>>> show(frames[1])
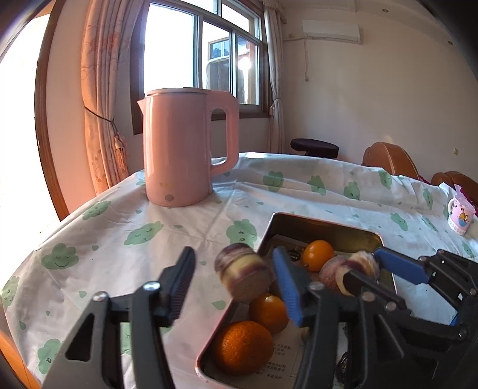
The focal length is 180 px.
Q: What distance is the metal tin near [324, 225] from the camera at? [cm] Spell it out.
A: twenty-one centimetres
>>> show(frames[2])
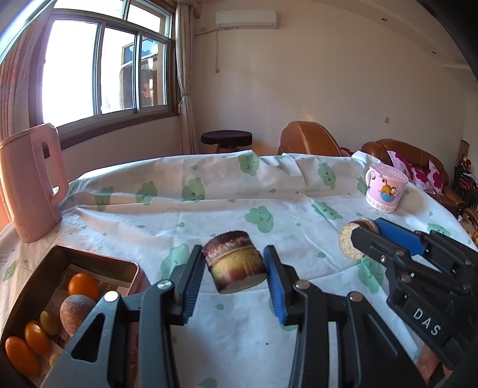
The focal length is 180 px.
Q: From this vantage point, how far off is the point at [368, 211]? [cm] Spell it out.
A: thirty centimetres
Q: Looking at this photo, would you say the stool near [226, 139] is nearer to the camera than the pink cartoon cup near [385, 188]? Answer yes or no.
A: no
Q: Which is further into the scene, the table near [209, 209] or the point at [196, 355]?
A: the table near [209, 209]
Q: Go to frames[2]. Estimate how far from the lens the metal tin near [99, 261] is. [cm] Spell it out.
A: fifteen centimetres
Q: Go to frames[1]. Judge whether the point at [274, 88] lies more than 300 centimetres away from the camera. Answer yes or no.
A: no
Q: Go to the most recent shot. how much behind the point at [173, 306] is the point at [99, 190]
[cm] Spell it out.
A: twenty-three centimetres
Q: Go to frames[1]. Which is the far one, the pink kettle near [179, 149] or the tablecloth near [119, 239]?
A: the pink kettle
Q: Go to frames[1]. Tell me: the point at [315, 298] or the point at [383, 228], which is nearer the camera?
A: the point at [315, 298]
